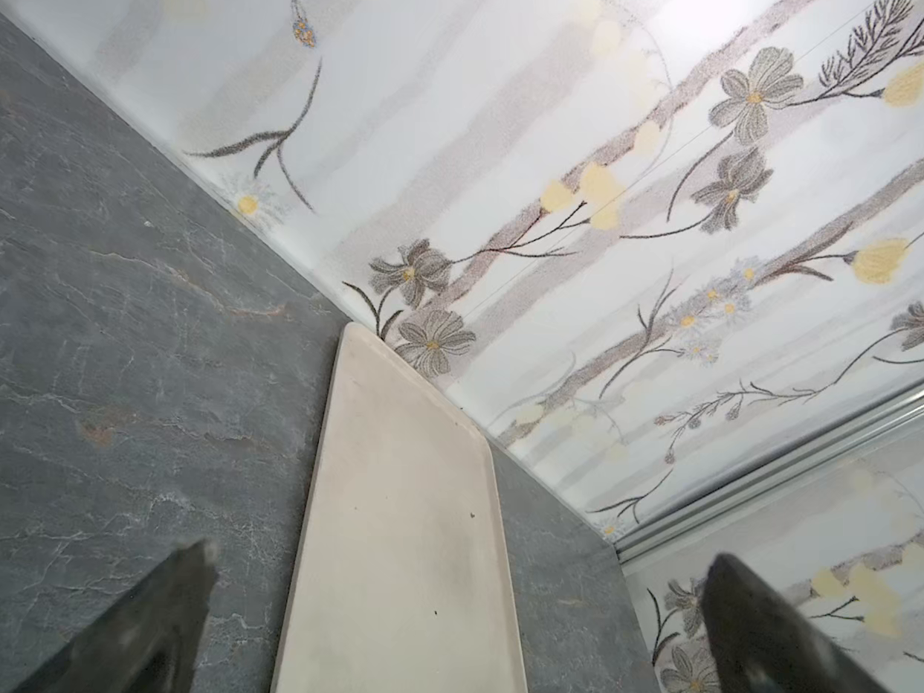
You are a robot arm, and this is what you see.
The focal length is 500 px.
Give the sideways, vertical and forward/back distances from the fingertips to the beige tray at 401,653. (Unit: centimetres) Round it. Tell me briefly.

Looks like 4 cm left, 31 cm down and 16 cm forward.

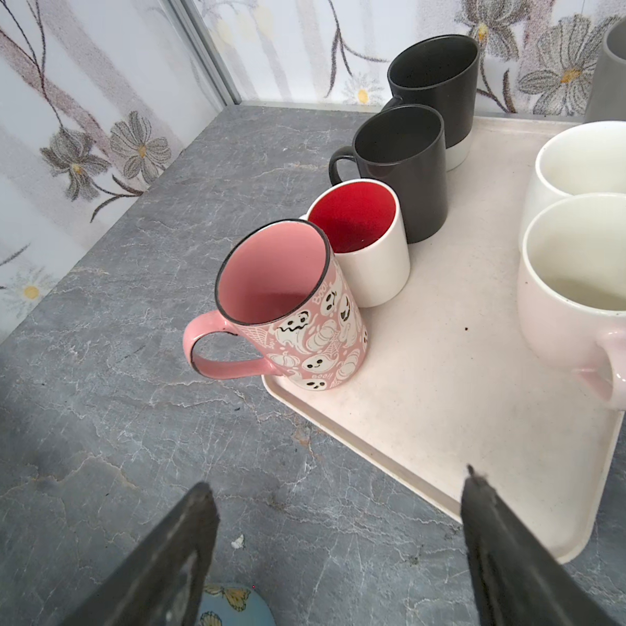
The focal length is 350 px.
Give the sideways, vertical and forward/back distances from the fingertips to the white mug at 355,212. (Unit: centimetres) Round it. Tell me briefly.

Looks like 2 cm right, 1 cm up and 27 cm forward.

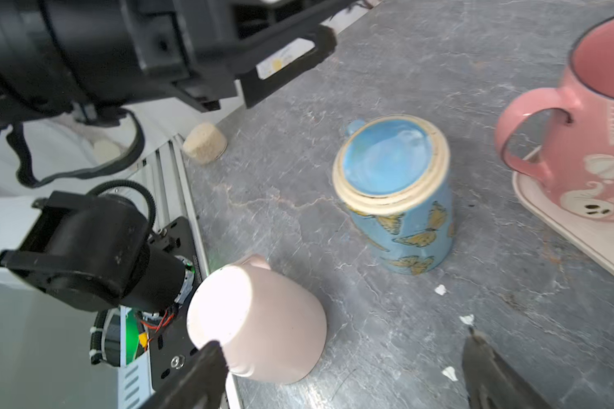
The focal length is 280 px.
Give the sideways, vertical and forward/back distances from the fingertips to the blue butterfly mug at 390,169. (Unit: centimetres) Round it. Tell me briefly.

Looks like 4 cm right, 2 cm up and 12 cm forward.

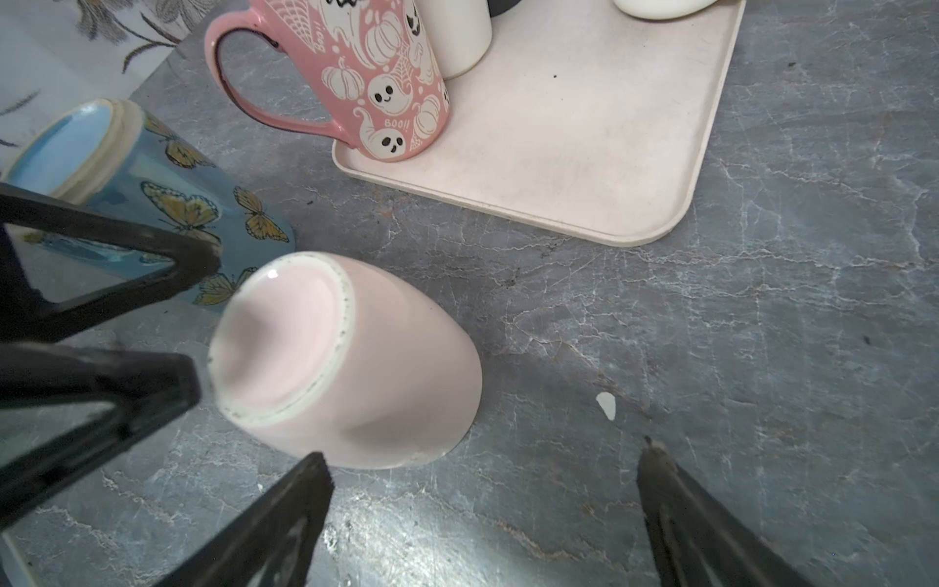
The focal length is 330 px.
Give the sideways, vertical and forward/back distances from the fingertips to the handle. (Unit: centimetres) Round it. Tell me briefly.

Looks like 12 cm left, 13 cm up and 16 cm forward.

